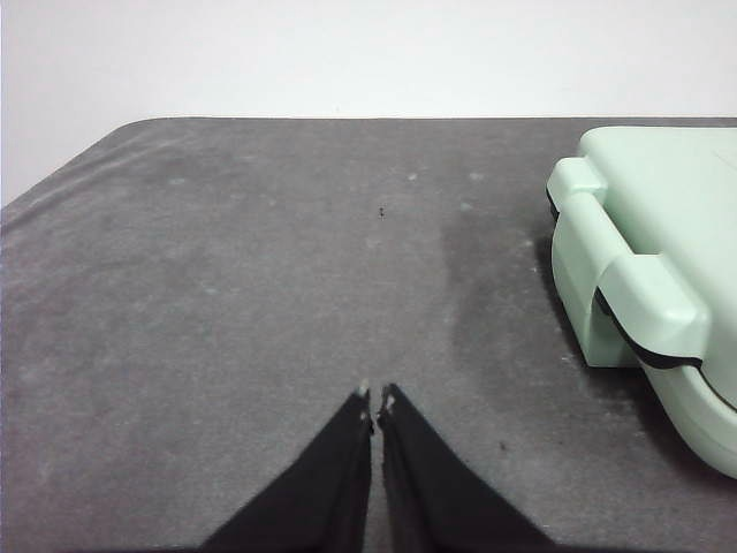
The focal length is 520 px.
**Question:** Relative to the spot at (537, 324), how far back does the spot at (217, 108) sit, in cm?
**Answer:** 36.0 centimetres

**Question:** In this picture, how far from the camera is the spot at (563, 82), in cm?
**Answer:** 66.1 centimetres

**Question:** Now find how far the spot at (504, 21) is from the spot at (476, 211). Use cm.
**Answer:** 30.2 centimetres

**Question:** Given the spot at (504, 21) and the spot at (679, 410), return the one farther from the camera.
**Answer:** the spot at (504, 21)

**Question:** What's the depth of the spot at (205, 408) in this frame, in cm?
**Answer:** 27.5 centimetres

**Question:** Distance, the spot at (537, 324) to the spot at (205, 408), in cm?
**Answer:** 20.1 centimetres

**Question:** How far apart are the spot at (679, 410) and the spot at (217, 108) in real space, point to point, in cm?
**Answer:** 63.9 centimetres

